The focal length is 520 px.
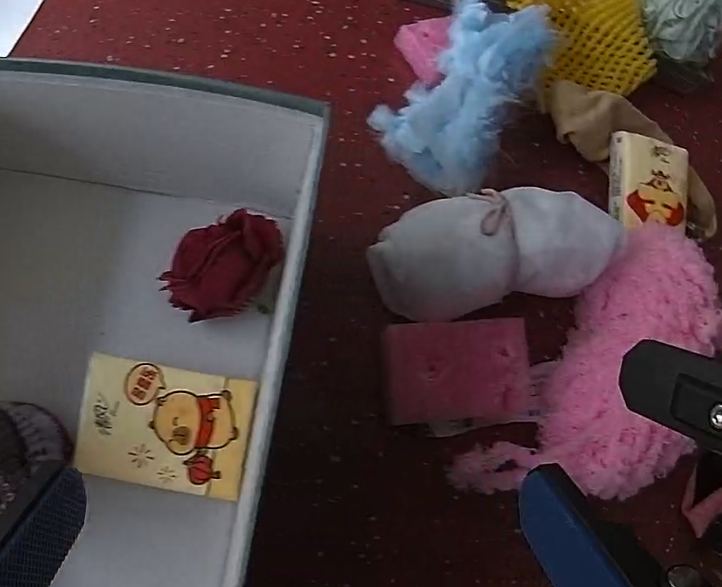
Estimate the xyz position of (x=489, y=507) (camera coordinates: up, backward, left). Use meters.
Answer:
(-0.106, -0.243, -0.067)

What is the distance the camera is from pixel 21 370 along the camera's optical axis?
20.7 centimetres

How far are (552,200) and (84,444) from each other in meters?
0.235

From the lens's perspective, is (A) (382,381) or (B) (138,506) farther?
(A) (382,381)

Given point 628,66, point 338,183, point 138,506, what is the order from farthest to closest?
point 628,66
point 338,183
point 138,506

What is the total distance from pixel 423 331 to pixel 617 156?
0.585 feet

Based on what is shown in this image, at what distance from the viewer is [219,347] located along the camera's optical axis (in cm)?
23.4

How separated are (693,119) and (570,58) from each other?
15.3 cm

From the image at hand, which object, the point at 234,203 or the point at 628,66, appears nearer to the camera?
the point at 234,203

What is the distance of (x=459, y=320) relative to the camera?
0.262 meters

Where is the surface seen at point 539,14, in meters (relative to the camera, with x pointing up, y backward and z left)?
(0.162, -0.263, -0.108)

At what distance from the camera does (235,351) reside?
0.236 metres

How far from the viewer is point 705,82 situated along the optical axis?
355 millimetres

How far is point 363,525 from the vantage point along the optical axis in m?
0.227

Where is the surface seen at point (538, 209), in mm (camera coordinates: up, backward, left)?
(39, -232, -83)

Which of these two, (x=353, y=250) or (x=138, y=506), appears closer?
(x=138, y=506)

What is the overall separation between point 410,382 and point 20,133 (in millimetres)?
216

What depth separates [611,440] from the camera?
0.210 m

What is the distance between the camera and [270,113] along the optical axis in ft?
0.592

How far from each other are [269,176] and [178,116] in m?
0.051

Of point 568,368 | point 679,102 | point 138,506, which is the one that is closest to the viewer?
point 138,506

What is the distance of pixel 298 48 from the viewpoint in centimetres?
29.8

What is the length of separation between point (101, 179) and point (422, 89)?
17.9cm
